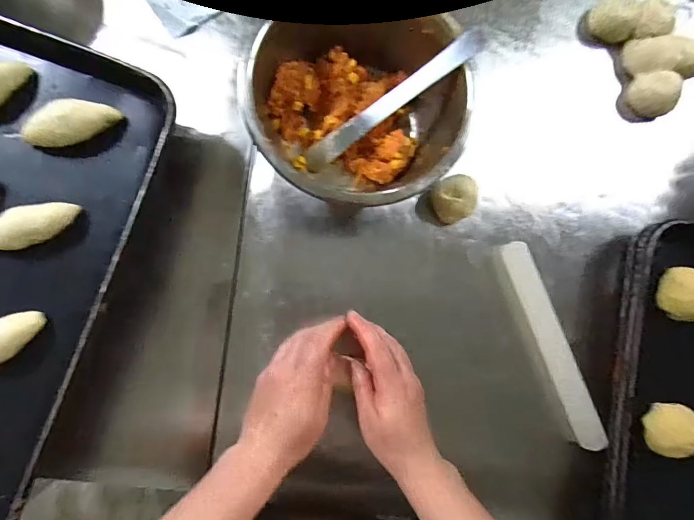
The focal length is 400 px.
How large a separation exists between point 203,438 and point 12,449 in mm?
166

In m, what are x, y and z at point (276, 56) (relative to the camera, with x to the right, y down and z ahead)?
(-0.071, -0.202, 0.391)

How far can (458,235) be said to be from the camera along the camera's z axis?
17.28 inches

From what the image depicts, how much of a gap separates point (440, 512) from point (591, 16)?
0.519 metres

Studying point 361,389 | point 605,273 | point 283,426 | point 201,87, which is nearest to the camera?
point 283,426

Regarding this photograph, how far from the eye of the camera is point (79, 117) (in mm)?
347

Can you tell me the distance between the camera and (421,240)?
44.2cm

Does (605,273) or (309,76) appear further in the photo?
(605,273)

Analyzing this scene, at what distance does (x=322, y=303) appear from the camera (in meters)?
0.427

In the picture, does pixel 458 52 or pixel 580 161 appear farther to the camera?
pixel 580 161

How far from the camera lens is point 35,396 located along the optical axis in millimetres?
344

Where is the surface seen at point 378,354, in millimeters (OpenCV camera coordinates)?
(28, 86, 361)

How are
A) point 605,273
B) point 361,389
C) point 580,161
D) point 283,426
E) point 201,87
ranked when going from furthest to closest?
point 580,161, point 605,273, point 201,87, point 361,389, point 283,426

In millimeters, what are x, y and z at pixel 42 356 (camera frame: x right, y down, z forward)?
(-280, 89, 348)

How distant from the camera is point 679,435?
1.345ft

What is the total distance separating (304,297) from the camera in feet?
1.384

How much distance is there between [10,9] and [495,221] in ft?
1.846

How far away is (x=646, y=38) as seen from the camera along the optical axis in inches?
17.32

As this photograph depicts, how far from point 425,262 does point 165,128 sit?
29.5cm

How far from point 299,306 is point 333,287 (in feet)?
0.137

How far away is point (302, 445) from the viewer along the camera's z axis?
337 millimetres

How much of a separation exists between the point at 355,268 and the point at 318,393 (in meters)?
0.144
